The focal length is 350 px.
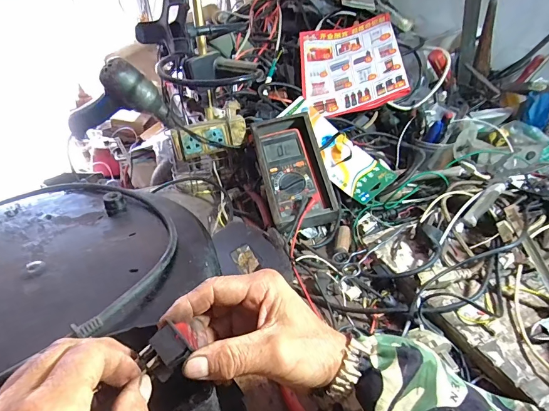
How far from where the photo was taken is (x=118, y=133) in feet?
7.104

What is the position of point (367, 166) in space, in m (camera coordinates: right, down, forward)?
(0.170, -0.070, 0.642)

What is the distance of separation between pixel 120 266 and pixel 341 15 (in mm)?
956

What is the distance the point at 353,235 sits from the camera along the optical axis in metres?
0.567

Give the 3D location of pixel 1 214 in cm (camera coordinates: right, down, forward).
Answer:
(-32.9, 1.1, 42.4)

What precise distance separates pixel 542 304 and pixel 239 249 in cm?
38.8

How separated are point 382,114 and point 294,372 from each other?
0.680m

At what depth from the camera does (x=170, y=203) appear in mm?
442

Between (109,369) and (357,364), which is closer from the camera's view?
(109,369)

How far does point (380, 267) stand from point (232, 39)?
2.167ft

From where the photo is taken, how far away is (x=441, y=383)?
25.8cm

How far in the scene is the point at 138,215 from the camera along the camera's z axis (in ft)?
1.379

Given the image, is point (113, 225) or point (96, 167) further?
point (96, 167)

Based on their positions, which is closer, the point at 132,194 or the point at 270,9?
the point at 132,194

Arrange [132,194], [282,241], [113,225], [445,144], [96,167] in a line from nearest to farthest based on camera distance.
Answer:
1. [113,225]
2. [132,194]
3. [282,241]
4. [445,144]
5. [96,167]

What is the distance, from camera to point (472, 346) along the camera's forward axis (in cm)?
38.0

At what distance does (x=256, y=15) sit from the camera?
1.048m

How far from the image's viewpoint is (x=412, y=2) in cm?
109.2

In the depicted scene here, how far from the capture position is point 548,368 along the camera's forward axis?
343 millimetres

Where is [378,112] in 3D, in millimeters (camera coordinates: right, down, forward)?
(236, -210, 795)

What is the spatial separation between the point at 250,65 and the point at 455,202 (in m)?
0.397

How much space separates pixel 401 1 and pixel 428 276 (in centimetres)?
104.2

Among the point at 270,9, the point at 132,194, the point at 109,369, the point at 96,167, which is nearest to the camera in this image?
the point at 109,369
